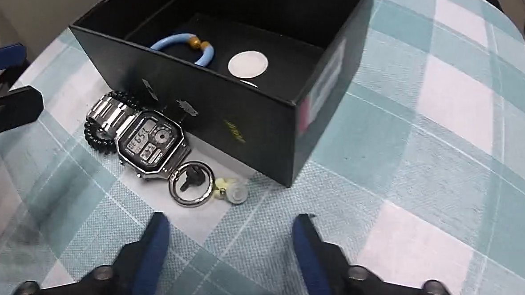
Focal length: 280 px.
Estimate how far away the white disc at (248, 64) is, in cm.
21.0
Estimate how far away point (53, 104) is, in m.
0.228
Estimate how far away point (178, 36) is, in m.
0.224
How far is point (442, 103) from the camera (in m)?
0.160
